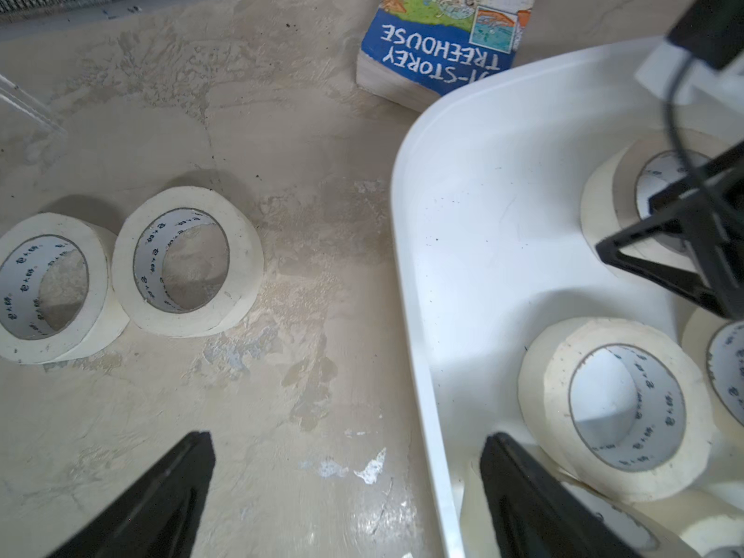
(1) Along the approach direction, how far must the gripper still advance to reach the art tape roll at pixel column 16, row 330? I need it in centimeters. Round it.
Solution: About 14 cm.
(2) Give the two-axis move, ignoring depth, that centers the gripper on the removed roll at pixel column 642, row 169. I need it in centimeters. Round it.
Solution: Right 23 cm, up 4 cm.
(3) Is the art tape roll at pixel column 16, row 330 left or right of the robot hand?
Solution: Left.
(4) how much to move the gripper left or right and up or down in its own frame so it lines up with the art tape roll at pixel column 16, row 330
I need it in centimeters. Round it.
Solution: Left 27 cm, down 6 cm.
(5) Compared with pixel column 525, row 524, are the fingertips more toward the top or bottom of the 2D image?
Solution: Top.
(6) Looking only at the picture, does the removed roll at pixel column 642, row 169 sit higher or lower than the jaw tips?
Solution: Higher.
